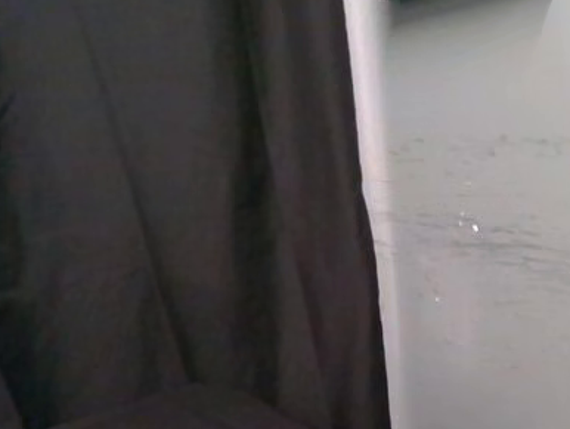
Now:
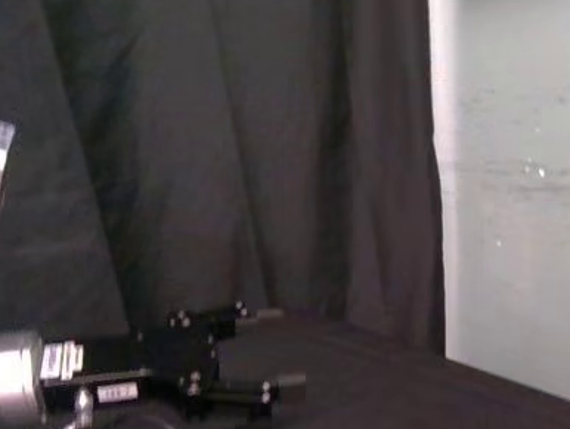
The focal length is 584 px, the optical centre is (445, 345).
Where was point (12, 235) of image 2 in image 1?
out of view
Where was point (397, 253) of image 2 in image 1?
[330, 312]
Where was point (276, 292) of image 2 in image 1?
[196, 362]
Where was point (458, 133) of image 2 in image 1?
[390, 182]
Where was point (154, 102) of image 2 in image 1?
[34, 174]
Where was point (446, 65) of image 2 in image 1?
[373, 111]
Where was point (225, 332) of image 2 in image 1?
out of view
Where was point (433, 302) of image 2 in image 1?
[372, 361]
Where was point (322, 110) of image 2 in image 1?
[235, 167]
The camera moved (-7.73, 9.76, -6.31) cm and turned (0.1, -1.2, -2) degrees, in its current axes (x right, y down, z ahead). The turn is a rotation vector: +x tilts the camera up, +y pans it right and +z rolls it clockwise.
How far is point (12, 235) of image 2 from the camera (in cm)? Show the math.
Match in image 1: out of view, so can't triangulate
Estimated depth ≈ 66.0 cm
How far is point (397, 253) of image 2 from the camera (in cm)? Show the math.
Match in image 1: (330, 312)
Lens distortion: small
Corrected for the turn = (330, 312) rotated by (-0.1, 1.2, 2) degrees = (344, 309)
Disparity in y = 309 − 253 = 56 px
Pixels from centre = 309 − 345 = -36 px
Depth = (focal length × move down − pixels from centre × move ahead) / disparity = (584 × 9.76 − (-36) × (-6.31)) / 56 = (5699.84 − 227.16) / 56 = 5472.68 / 56 = 97.7 cm
